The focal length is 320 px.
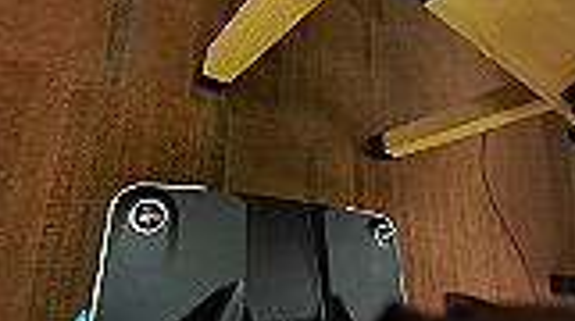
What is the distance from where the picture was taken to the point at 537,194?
6.607 ft

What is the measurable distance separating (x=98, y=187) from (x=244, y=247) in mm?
395

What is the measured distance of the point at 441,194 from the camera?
146.6 cm

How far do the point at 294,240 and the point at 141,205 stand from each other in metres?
0.31

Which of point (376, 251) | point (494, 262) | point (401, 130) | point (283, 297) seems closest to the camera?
point (283, 297)

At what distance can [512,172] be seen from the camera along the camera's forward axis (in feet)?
6.21

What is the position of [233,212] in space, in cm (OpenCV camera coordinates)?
(-9.7, 9.4, 58.8)

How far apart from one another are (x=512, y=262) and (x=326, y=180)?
1276 millimetres

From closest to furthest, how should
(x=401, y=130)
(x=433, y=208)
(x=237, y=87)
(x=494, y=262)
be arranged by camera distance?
(x=237, y=87) → (x=401, y=130) → (x=433, y=208) → (x=494, y=262)

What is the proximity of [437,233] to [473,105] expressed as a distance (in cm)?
65.1

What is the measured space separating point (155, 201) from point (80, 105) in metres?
0.41

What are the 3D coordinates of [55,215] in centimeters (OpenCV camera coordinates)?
(-48.7, 11.6, 68.3)

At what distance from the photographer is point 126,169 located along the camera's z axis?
2.547 feet

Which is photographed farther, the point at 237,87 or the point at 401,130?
the point at 401,130

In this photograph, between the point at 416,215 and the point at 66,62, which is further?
the point at 416,215

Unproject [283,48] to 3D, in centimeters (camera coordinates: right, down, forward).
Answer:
(-1.2, -39.5, 113.8)

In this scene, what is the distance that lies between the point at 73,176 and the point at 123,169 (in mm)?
100

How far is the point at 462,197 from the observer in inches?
61.20

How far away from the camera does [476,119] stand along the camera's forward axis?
3.099ft

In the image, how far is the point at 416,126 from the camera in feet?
3.66

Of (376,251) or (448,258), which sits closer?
(376,251)

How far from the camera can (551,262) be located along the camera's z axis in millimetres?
1945

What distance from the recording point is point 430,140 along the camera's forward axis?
108.4 cm
